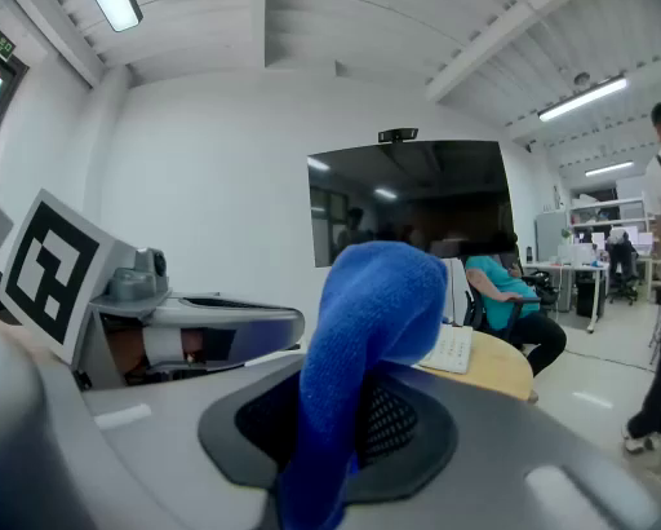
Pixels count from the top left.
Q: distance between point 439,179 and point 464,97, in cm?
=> About 191.9 centimeters, straight-line.
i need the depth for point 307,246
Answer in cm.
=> The depth is 146.4 centimeters.
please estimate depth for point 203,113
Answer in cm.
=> About 123.5 centimeters.
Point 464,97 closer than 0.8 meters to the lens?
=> No
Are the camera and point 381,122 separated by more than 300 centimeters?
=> No
